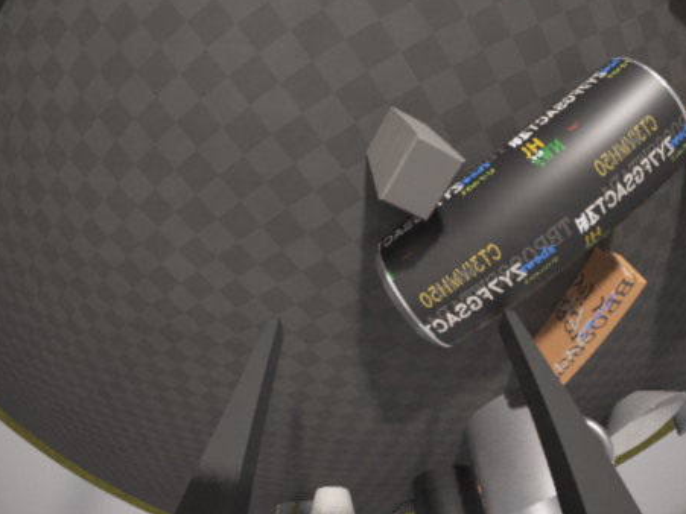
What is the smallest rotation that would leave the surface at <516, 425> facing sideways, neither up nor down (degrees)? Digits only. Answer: 1
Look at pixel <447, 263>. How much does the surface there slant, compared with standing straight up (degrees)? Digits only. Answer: 48
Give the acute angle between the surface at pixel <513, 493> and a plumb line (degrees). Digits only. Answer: 0
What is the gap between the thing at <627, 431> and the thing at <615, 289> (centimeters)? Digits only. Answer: 14.5
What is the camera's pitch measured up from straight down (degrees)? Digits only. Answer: 33
